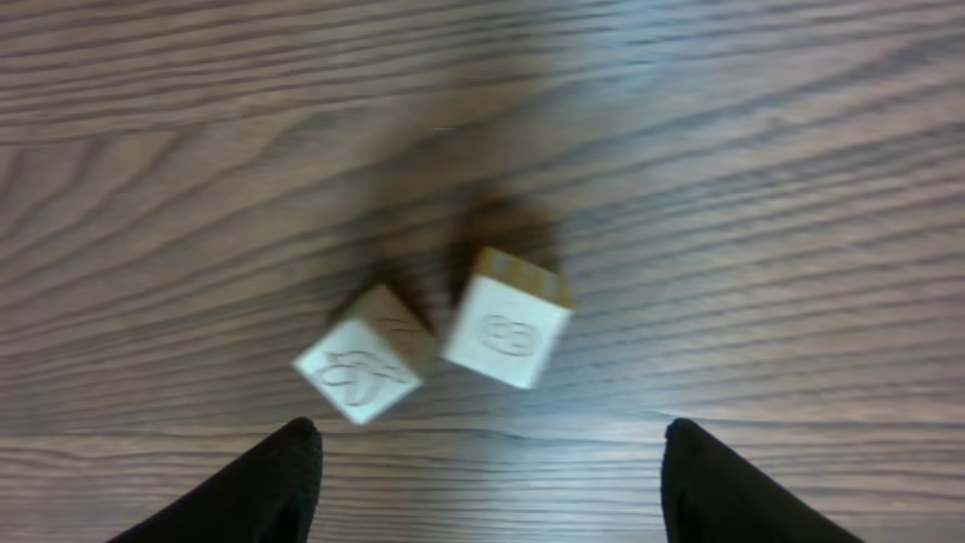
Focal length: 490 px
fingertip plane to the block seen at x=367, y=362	0.05 m.
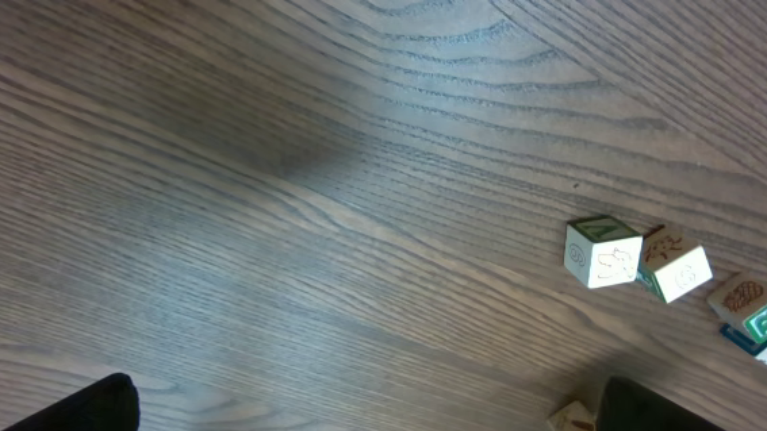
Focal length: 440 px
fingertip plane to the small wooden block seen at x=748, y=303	0.17 m.
